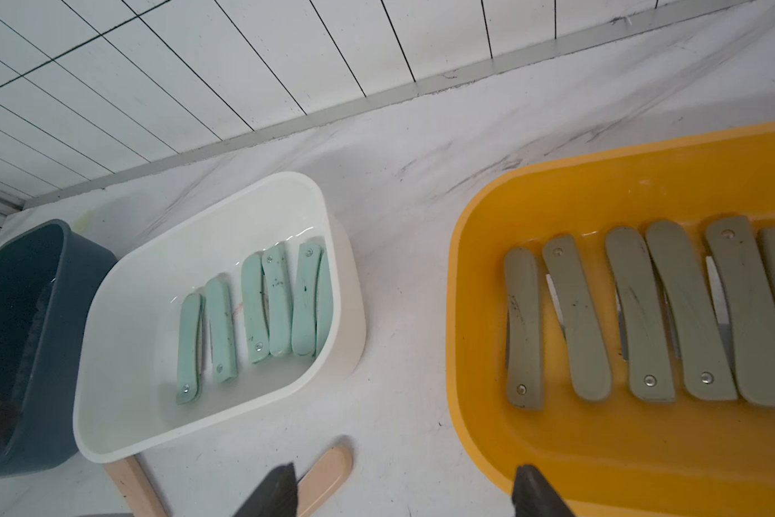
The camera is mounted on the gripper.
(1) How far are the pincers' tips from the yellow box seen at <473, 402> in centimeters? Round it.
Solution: About 12cm.
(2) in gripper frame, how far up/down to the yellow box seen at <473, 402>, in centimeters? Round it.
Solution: Down by 6cm.
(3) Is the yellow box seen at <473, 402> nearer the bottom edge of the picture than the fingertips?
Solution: No.
